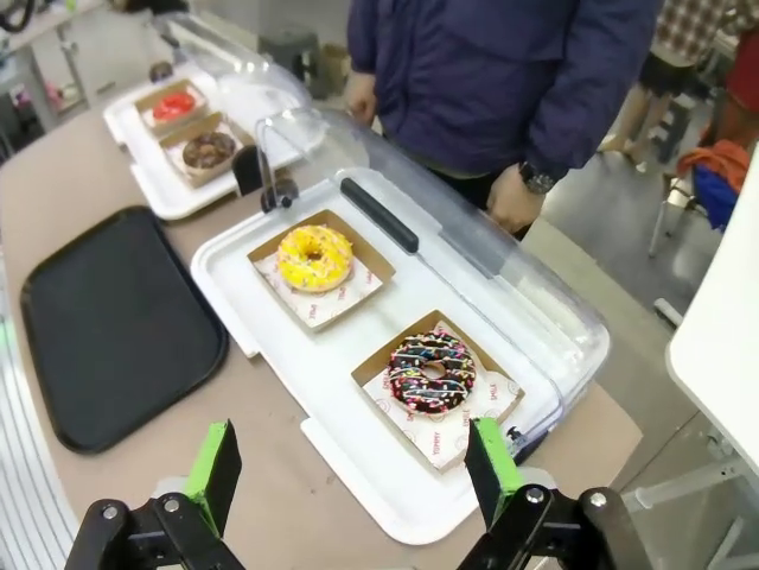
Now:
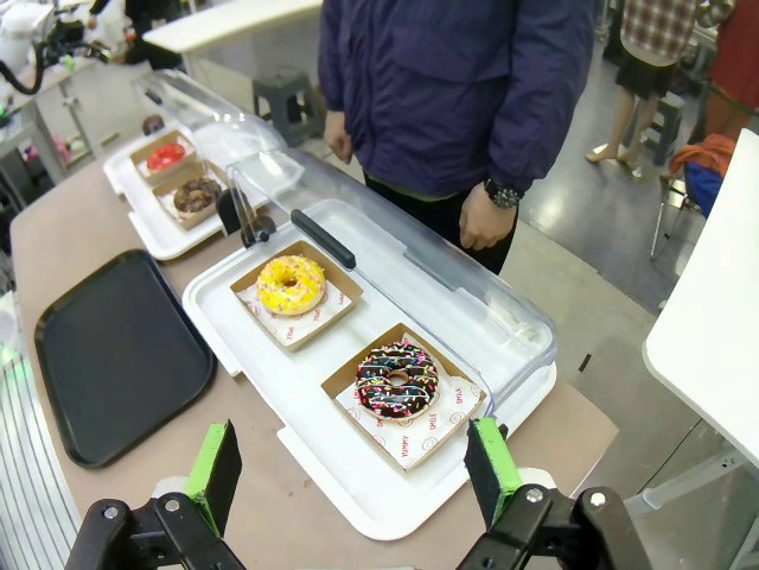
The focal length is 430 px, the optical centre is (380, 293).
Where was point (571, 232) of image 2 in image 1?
[572, 220]
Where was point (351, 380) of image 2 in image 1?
[381, 369]
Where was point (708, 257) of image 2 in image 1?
[727, 267]
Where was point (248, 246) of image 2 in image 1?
[267, 211]
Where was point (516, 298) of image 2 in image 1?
[576, 299]
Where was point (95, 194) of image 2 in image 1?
[92, 143]
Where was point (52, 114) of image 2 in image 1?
[47, 59]
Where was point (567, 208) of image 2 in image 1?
[570, 195]
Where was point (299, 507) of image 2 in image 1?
[322, 506]
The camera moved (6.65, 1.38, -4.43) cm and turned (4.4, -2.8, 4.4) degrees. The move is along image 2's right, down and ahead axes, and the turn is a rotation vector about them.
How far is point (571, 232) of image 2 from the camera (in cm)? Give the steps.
In image 1: (572, 220)
Lens distortion: too large to triangulate
Depth ≈ 182.2 cm
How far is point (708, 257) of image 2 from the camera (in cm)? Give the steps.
In image 1: (727, 267)
Lens distortion: too large to triangulate
Depth ≈ 63.0 cm
